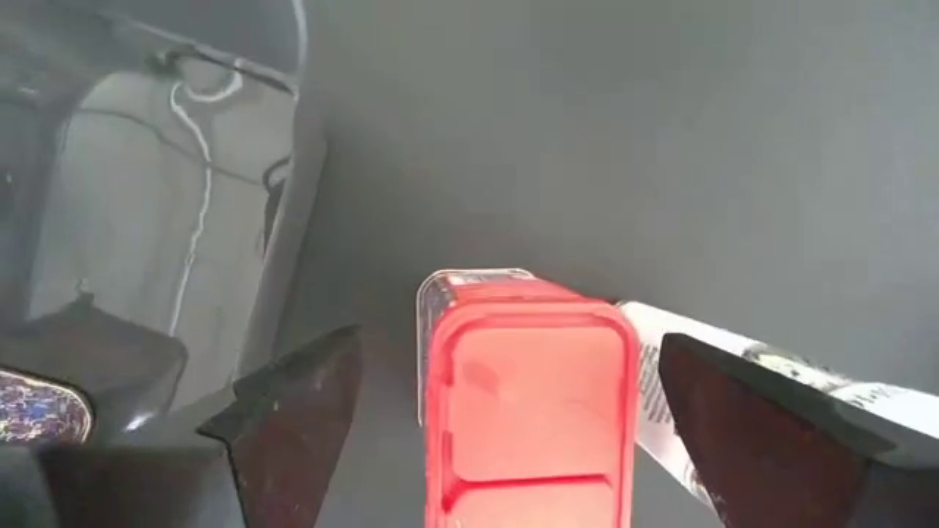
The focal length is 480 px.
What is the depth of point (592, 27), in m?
0.18
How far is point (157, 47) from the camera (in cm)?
15.8
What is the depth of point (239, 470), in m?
0.06
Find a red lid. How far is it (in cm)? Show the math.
Pixel: (533, 360)
Endpoints: (429, 411), (635, 417)
Apparent size = √((635 - 429)² + (417 - 411)²) = 206 px
True size ≈ 4.5 cm
Depth = focal length × true size / apparent size = 480 × 4.5 / 206 = 10.5 cm
